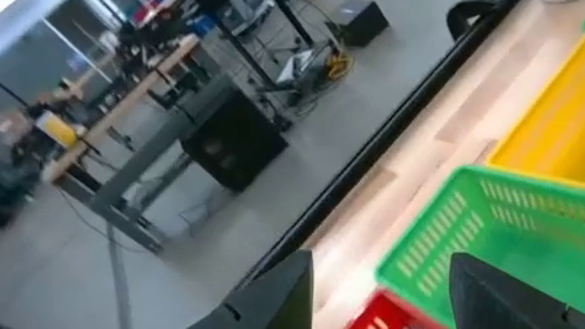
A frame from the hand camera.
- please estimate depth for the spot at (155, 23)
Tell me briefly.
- 3.17 metres or so.
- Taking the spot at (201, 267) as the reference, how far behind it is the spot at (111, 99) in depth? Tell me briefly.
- 0.47 metres behind.
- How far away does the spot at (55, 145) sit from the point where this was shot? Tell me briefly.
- Close to 2.77 metres.
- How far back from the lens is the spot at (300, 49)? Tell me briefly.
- 3.71 metres.
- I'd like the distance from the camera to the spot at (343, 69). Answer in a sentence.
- The depth is 3.23 metres.
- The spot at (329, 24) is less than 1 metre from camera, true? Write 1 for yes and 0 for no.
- 0
